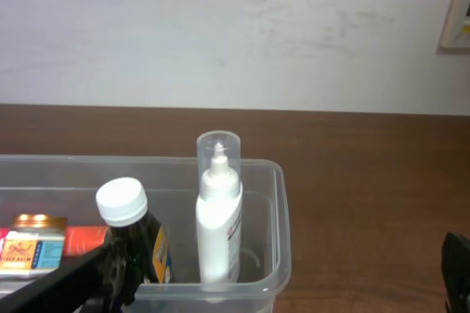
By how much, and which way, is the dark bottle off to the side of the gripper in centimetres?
left 10.0 cm

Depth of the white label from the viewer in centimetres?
22.1 cm

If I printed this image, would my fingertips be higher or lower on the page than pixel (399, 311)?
higher

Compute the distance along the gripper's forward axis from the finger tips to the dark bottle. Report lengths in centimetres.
9.1 cm

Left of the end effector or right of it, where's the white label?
left

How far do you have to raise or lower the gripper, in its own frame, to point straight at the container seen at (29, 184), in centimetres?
down 7.7 cm

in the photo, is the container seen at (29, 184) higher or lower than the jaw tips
higher

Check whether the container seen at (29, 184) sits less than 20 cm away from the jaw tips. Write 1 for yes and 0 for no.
0

